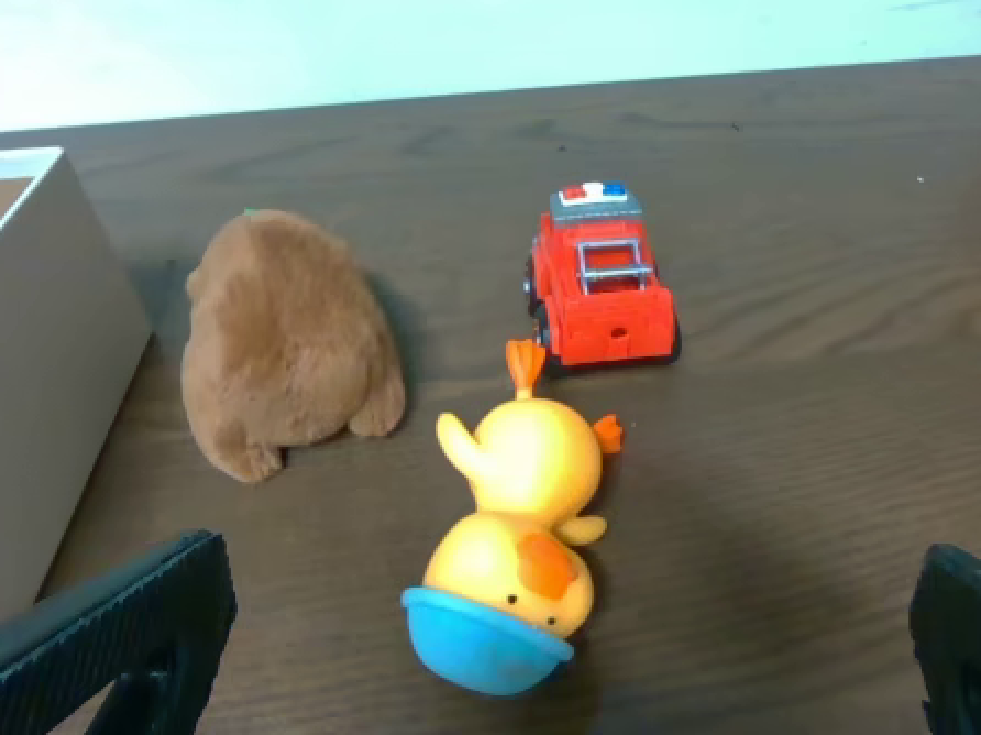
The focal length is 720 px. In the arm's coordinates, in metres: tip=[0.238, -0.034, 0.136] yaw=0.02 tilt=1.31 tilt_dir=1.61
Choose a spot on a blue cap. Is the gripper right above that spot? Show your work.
Blue cap: pixel (489, 641)
Spot straight below the gripper: below the image
Gap right in the image ≈ -0.027 m
Gap up in the image ≈ 0.050 m
Image right, in the arm's axes = (cos(yaw), sin(yaw)) = (cos(0.02), sin(0.02)) = (1.000, 0.020)
Image up, in the arm's axes = (-sin(yaw), cos(yaw)) = (-0.020, 1.000)
Move = gap right × image right + gap up × image up = -0.027 × (1.000, 0.020) + 0.050 × (-0.020, 1.000) = (-0.028, 0.049) m
Goal = tip + move = (0.238, -0.034) + (-0.028, 0.049) = (0.210, 0.015) m
Distance to move = √((-0.028)² + 0.049²) = 0.056 m
Lined up (within 0.02 m)? 0.056 ≥ 0.02, so no
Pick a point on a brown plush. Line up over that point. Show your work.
Brown plush: pixel (287, 368)
Spot straight below the gripper: below the image
Gap right in the image ≈ -0.113 m
Gap up in the image ≈ 0.154 m
Image right, in the arm's axes = (cos(yaw), sin(yaw)) = (cos(0.02), sin(0.02)) = (1.000, 0.020)
Image up, in the arm's axes = (-sin(yaw), cos(yaw)) = (-0.020, 1.000)
Move = gap right × image right + gap up × image up = -0.113 × (1.000, 0.020) + 0.154 × (-0.020, 1.000) = (-0.116, 0.152) m
Goal = tip + move = (0.238, -0.034) + (-0.116, 0.152) = (0.122, 0.118) m
Distance to move = √((-0.116)² + 0.152²) = 0.191 m
Lined up before the move (within 0.02 m)? 0.191 ≥ 0.02, so no
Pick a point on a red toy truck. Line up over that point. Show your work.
Red toy truck: pixel (601, 291)
Spot straight below the gripper: below the image
Gap right in the image ≈ 0.011 m
Gap up in the image ≈ 0.196 m
Image right, in the arm's axes = (cos(yaw), sin(yaw)) = (cos(0.02), sin(0.02)) = (1.000, 0.020)
Image up, in the arm's axes = (-sin(yaw), cos(yaw)) = (-0.020, 1.000)
Move = gap right × image right + gap up × image up = 0.011 × (1.000, 0.020) + 0.196 × (-0.020, 1.000) = (0.007, 0.196) m
Goal = tip + move = (0.238, -0.034) + (0.007, 0.196) = (0.245, 0.162) m
Distance to move = √(0.007² + 0.196²) = 0.196 m
Lined up before the move (within 0.02 m)? 0.196 ≥ 0.02, so no
